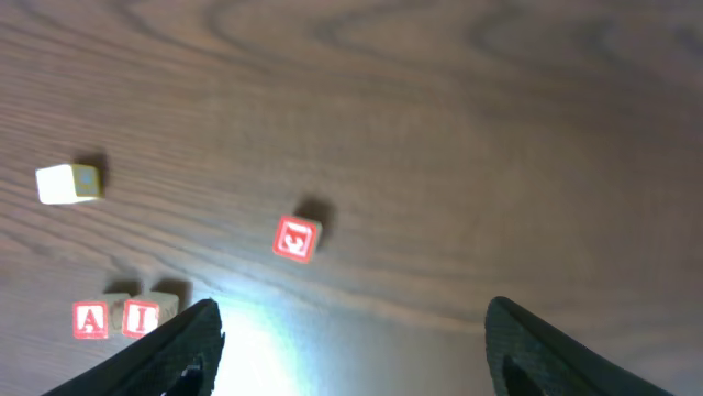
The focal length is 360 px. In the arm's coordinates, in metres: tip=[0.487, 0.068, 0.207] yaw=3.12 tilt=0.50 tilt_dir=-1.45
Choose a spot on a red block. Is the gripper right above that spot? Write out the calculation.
Red block: at (91, 325)
Spot straight below the gripper: (368, 252)
Offset right in the image: about -0.233 m
Offset up in the image: about -0.063 m
Image right, in the arm's axes = (cos(yaw), sin(yaw)) = (cos(3.12), sin(3.12)) = (-1.000, 0.022)
Image up, in the arm's axes = (-sin(yaw), cos(yaw)) = (-0.022, -1.000)
Move = offset right * image right + offset up * image up = -0.233 * (-1.000, 0.022) + (-0.063) * (-0.022, -1.000) = (0.234, 0.058) m
New position = tip + move = (0.487, 0.068) + (0.234, 0.058) = (0.721, 0.126) m
Distance to move = sqrt(0.234^2 + 0.058^2) = 0.241 m
Lined up (within 0.02 m)? 0.241 >= 0.02, so no
